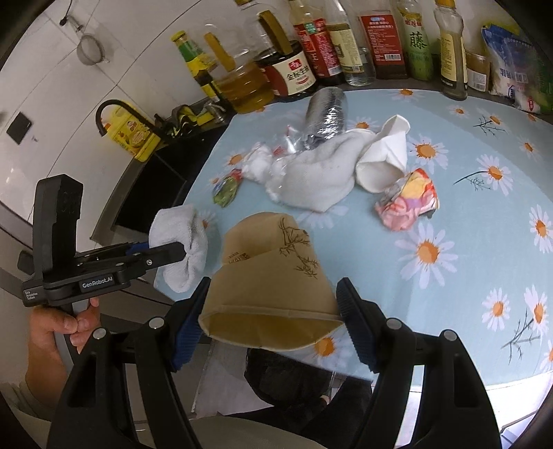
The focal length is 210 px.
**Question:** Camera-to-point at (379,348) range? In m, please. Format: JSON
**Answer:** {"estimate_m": 0.063}

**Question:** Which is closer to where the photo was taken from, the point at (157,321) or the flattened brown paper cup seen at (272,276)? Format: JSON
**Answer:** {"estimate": "point at (157,321)"}

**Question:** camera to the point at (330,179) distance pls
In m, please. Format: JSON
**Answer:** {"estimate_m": 0.184}

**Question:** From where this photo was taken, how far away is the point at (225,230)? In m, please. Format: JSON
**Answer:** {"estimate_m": 0.293}

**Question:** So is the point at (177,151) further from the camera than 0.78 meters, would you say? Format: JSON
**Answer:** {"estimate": false}

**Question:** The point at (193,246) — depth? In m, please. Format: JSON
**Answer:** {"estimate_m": 0.194}

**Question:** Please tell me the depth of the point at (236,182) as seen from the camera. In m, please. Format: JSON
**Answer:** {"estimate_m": 0.304}

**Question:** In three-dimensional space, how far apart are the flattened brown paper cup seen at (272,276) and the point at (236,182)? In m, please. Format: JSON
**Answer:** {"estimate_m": 0.232}

